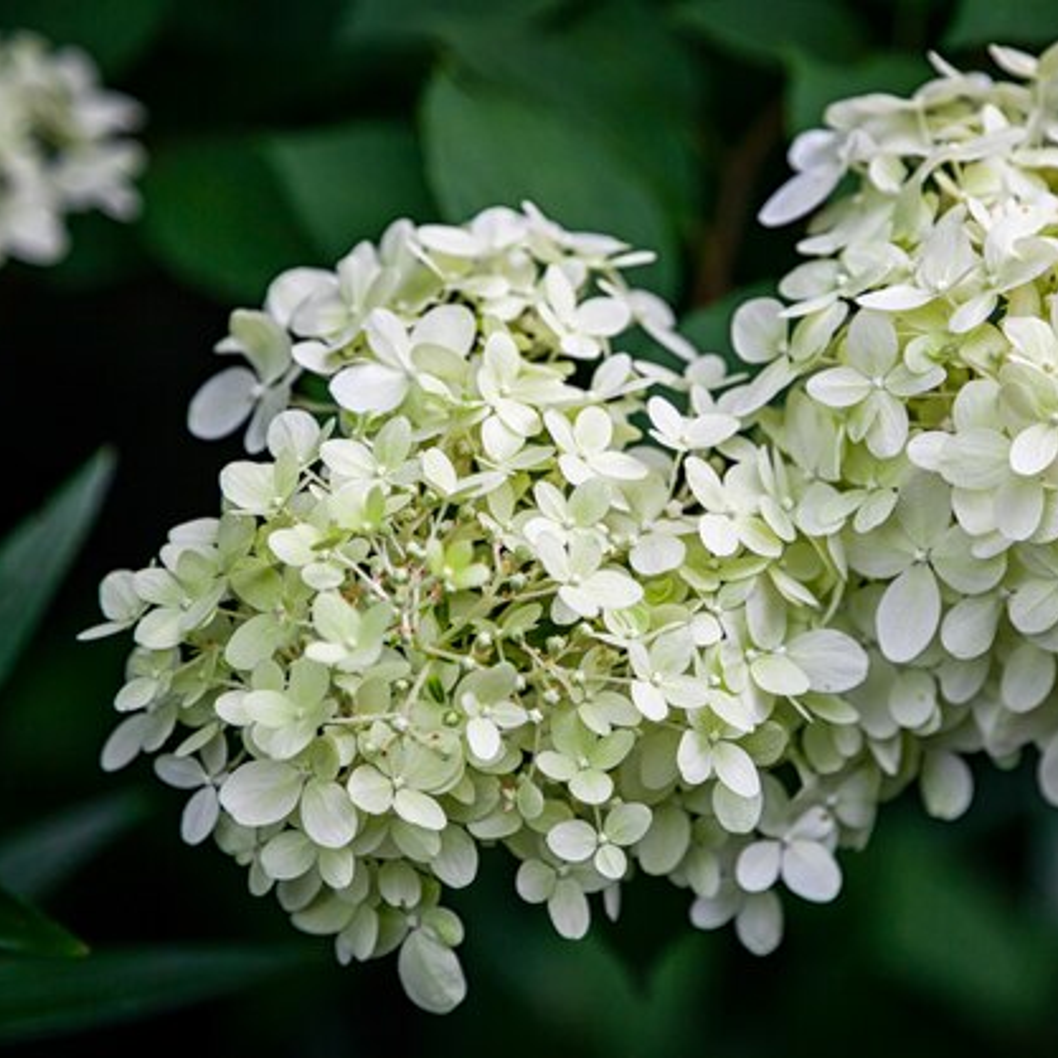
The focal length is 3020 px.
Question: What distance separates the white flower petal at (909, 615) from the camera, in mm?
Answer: about 521 mm

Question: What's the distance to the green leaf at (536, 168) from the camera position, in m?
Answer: about 0.628 m

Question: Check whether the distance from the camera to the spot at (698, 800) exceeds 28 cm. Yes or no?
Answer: yes

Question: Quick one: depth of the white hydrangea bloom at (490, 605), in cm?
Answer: about 49.8 cm

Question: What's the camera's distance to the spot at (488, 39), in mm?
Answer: about 659 mm

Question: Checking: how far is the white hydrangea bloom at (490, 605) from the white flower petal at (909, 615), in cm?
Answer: about 7.4 cm

